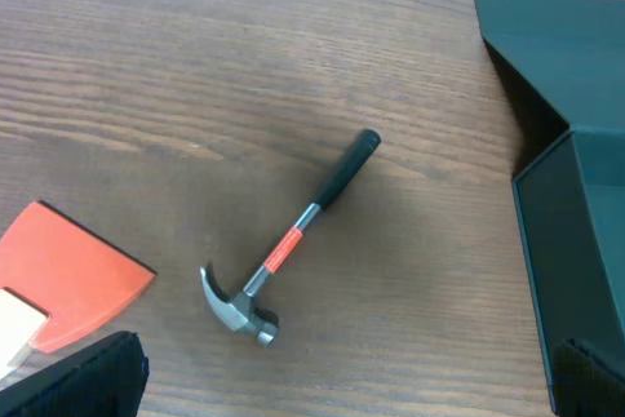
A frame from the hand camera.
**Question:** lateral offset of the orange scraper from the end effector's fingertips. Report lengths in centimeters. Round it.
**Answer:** 18 to the left

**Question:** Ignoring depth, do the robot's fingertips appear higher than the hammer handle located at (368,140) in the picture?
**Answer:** No

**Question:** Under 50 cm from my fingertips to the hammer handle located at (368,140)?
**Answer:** Yes

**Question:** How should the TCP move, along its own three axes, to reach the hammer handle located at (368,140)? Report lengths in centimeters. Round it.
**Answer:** 1 to the right / 3 down / 26 forward

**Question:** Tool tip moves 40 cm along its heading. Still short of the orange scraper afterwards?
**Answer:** No

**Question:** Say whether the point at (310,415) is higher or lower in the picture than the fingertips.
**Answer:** Lower

